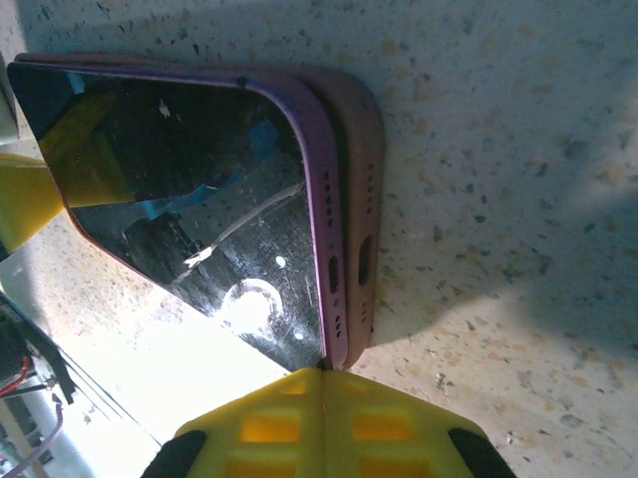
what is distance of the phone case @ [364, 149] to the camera 69 millimeters
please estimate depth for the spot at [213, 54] 94 millimeters
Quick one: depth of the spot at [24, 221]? 153 millimeters
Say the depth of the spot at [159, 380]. 216 millimeters
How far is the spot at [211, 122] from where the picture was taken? 81 millimeters
